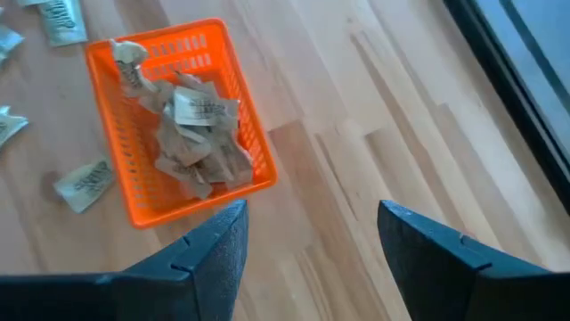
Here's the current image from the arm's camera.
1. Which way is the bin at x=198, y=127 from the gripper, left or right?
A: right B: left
B: left
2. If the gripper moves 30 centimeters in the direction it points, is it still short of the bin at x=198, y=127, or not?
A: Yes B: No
B: No
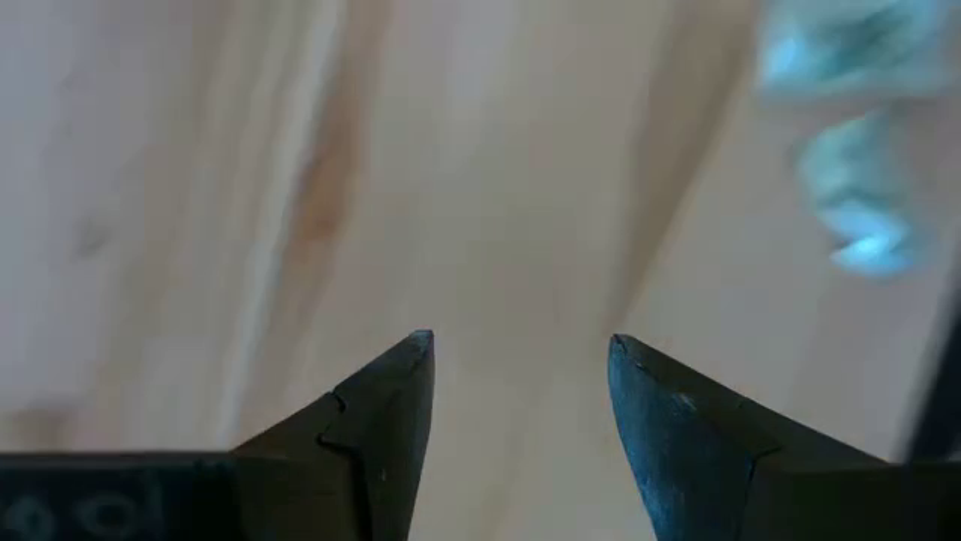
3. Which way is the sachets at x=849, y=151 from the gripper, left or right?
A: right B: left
A: right
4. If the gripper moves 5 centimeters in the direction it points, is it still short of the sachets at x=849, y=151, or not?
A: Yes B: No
A: Yes
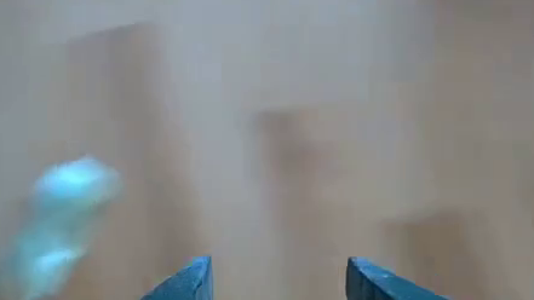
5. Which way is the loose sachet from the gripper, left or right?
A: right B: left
B: left
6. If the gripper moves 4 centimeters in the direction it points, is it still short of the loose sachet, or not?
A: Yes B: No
A: Yes
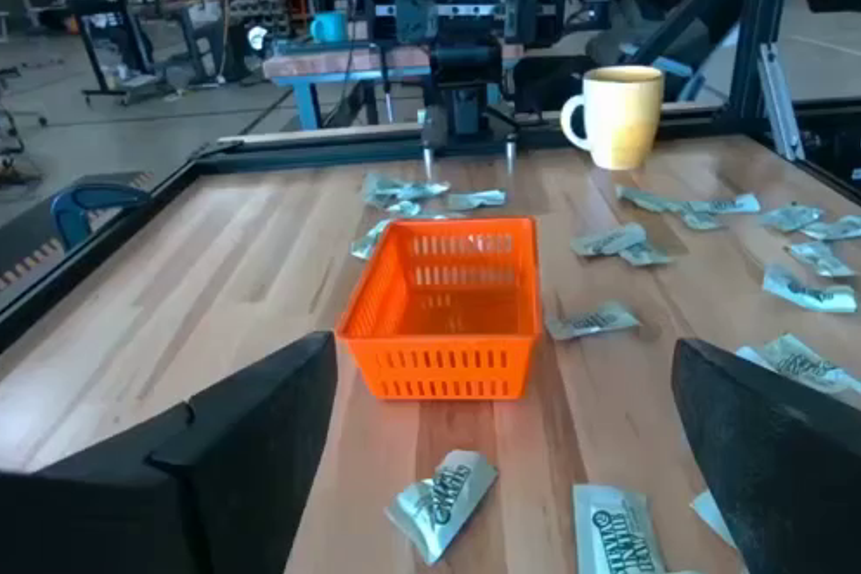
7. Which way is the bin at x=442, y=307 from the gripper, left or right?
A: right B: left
B: left
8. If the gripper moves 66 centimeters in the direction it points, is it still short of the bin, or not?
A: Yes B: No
B: No
